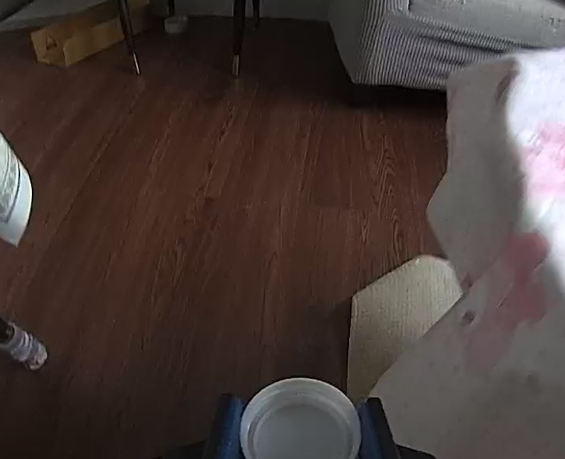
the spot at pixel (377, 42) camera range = 97.1 cm
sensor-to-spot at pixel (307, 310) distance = 75.7 cm
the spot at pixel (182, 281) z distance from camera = 79.2 cm
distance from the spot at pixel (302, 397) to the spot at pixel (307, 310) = 64.2 cm
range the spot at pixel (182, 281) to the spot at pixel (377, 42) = 64.3 cm
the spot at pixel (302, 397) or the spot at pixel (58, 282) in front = the spot at pixel (302, 397)
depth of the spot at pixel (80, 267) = 81.2 cm
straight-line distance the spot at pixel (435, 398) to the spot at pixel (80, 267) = 75.4 cm
